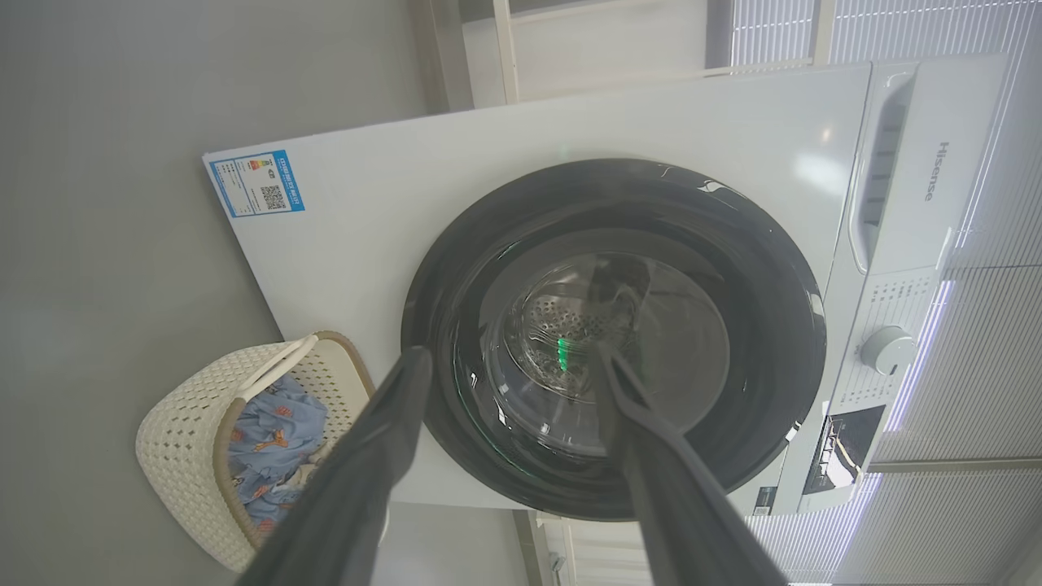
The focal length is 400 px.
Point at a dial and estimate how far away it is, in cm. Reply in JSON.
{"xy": [887, 350], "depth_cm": 41.2}
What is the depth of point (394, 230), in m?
0.44
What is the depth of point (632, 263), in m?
0.44
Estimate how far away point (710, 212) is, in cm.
35.5
